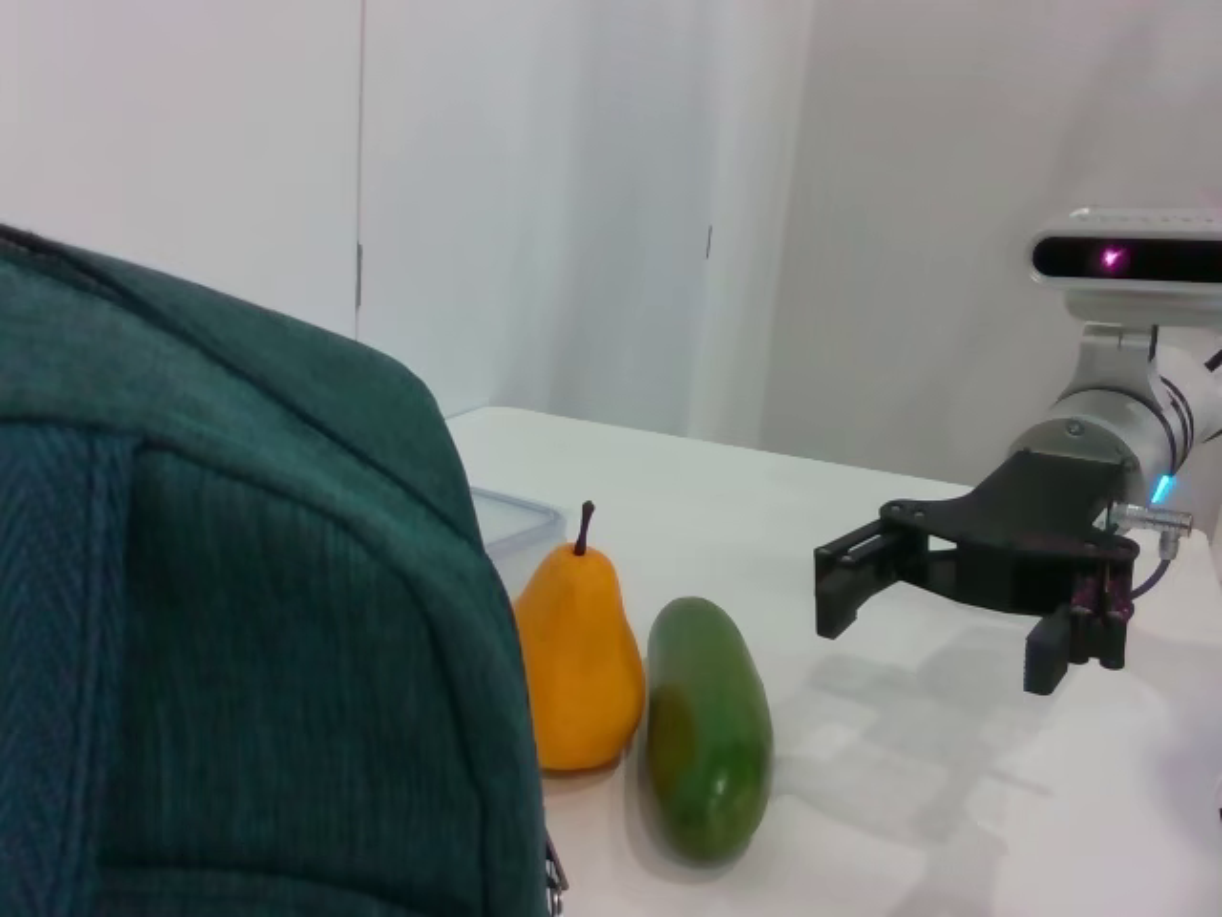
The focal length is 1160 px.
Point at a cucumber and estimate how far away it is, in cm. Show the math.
Pixel: (711, 725)
Endpoints: (647, 729), (771, 732)
Span in pixels = √((771 - 647)² + (732 - 729)²) = 124 px
Real span ≈ 4.6 cm
Depth = focal length × real span / span in pixels = 1160 × 4.6 / 124 = 43.0 cm
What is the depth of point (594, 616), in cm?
44.0
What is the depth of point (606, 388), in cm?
117.3
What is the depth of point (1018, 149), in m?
1.423
